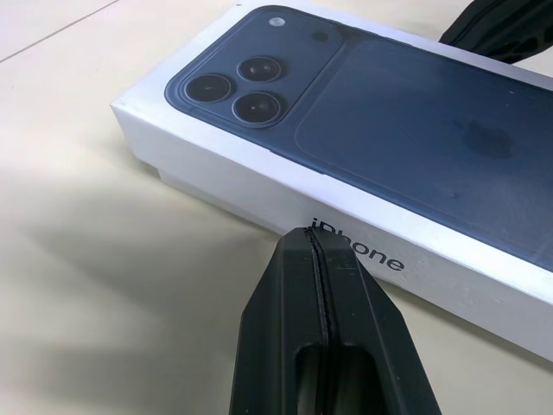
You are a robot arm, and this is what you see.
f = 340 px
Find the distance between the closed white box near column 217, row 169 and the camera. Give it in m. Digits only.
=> 0.103
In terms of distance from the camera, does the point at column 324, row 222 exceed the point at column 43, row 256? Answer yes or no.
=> No
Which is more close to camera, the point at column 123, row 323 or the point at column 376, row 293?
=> point at column 376, row 293
